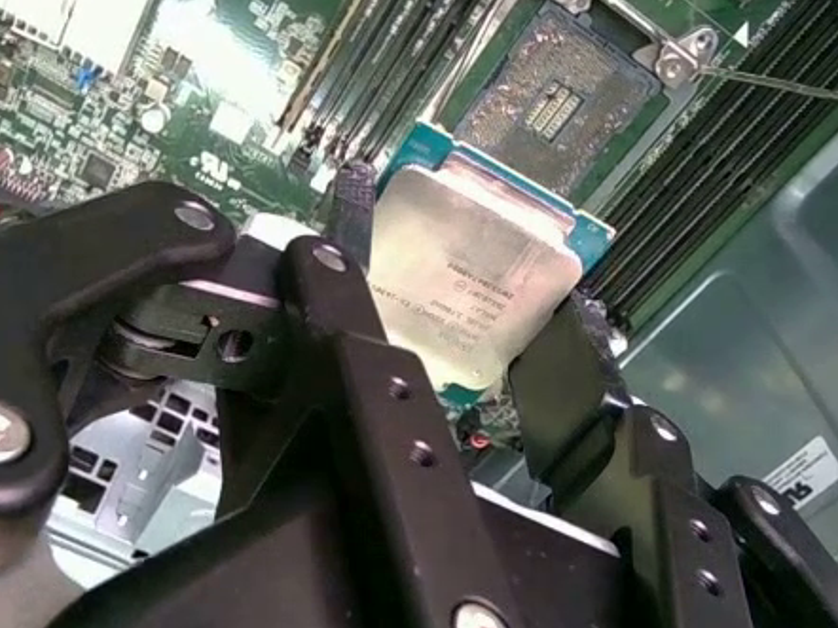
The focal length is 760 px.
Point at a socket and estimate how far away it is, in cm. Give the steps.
Position in the image: (564, 80)
Endpoints: (502, 65), (609, 146)
Size in the image = √((609 - 502)² + (146 - 65)²) = 134 px
Physical size ≈ 4.9 cm
Distance from the camera = focal length · physical size / size in the image = 760 · 4.9 / 134 = 27.8 cm
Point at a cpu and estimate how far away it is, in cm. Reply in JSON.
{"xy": [482, 276], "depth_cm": 14.6}
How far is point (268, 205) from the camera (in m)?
0.295
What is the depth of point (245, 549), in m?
0.067
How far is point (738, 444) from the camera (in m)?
0.244
